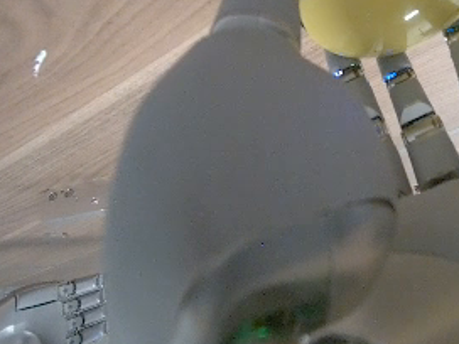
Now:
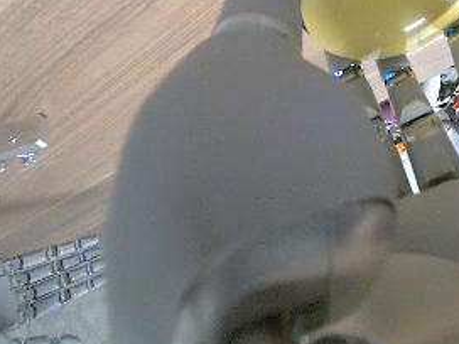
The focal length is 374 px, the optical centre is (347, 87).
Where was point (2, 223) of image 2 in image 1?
[63, 252]
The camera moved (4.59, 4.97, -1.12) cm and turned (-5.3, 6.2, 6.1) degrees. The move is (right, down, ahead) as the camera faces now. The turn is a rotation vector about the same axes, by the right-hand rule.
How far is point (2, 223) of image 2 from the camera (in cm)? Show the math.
In image 1: (63, 252)
Lens distortion: small, but non-square pixels can throw off triangulation
Depth ≈ 62.6 cm
